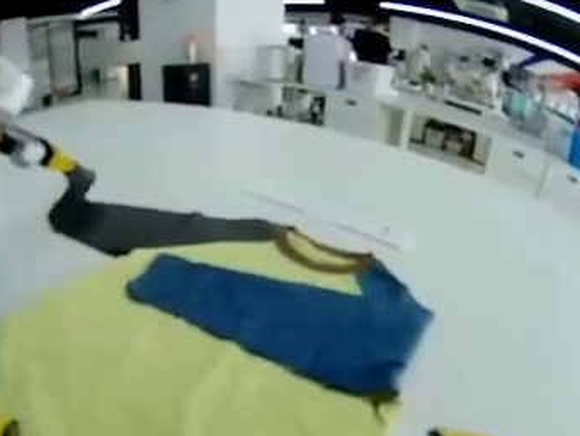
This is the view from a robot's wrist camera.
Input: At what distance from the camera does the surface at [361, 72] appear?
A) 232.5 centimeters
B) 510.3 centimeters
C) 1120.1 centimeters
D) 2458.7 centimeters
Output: A
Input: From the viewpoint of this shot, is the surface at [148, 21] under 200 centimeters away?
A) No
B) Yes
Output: A
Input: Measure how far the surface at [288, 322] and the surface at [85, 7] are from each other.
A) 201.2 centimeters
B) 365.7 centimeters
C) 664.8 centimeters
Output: C
